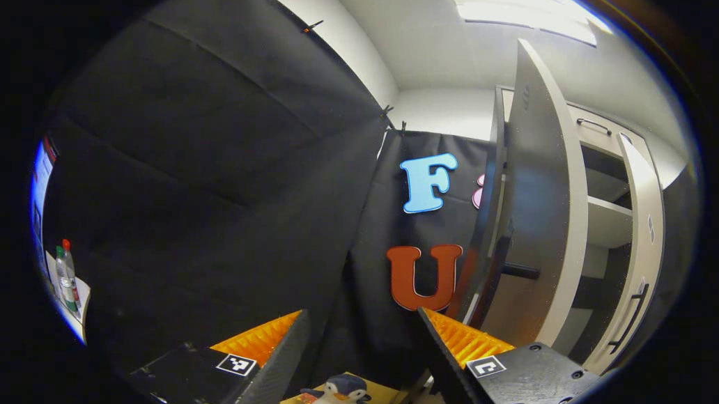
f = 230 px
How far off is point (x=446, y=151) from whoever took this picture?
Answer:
1.072 m
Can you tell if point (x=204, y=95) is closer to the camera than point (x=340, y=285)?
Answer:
yes
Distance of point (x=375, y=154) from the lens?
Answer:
1.223 m
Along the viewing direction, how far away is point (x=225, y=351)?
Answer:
0.069 m
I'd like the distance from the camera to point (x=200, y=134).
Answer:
0.430 m
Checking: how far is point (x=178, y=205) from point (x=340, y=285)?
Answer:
0.806 m
